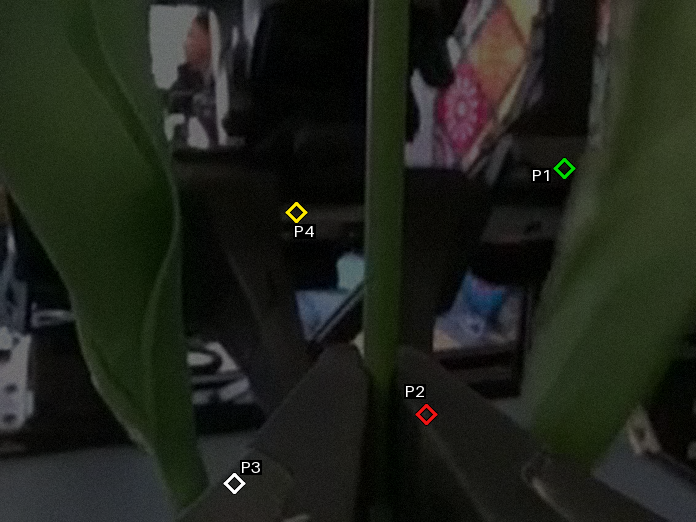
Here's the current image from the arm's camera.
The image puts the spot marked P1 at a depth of 24.6 centimeters.
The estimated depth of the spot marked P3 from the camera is 6.7 centimeters.
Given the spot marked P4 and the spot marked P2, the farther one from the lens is the spot marked P4.
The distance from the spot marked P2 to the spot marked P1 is 17.9 centimeters.
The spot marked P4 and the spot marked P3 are 17.3 centimeters apart.
